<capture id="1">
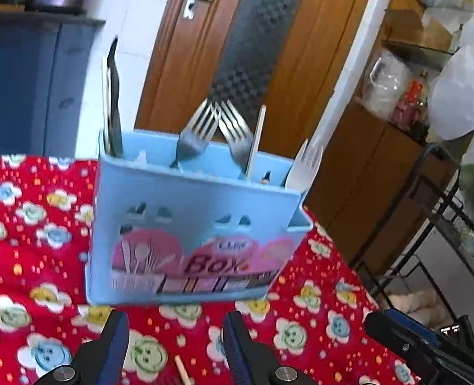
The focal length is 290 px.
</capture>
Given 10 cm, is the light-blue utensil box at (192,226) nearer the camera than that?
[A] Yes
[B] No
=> B
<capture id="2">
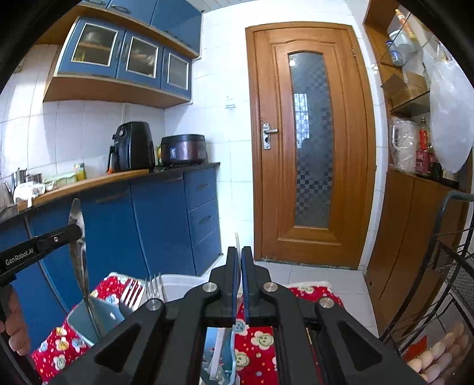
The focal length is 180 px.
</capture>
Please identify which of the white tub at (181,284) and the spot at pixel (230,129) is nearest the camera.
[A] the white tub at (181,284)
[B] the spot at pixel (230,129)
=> A
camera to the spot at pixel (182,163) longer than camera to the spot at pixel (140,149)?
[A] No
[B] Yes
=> B
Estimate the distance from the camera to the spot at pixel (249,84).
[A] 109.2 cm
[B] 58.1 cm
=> A
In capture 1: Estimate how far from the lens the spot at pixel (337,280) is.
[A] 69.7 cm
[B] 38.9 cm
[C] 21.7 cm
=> B
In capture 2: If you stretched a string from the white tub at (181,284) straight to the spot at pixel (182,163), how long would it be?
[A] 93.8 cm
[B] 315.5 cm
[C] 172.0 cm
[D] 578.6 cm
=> A
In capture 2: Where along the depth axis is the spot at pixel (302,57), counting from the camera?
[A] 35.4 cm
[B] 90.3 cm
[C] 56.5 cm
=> B
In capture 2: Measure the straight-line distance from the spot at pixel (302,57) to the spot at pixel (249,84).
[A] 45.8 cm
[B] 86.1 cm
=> A
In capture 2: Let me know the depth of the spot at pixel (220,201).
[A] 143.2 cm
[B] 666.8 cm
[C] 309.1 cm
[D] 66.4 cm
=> A
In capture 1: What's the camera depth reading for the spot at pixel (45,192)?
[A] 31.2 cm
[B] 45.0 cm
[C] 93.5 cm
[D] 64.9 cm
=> A
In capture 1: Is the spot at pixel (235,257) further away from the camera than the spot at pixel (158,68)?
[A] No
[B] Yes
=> A
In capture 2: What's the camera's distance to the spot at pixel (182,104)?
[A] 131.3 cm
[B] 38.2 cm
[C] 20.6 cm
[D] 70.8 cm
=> A
